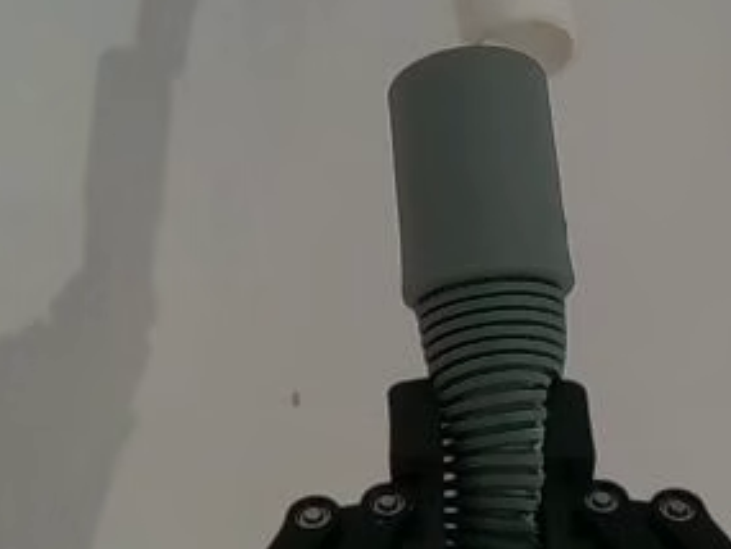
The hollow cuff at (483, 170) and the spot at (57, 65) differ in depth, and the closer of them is the hollow cuff at (483, 170).
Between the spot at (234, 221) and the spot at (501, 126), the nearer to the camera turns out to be the spot at (501, 126).
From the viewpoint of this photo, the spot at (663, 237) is 18.5 inches away.
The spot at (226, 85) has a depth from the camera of 10.9 inches.
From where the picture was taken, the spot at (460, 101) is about 6.7 inches away.
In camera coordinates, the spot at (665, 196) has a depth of 18.6 inches.
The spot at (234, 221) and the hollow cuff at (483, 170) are 4.9 inches apart.
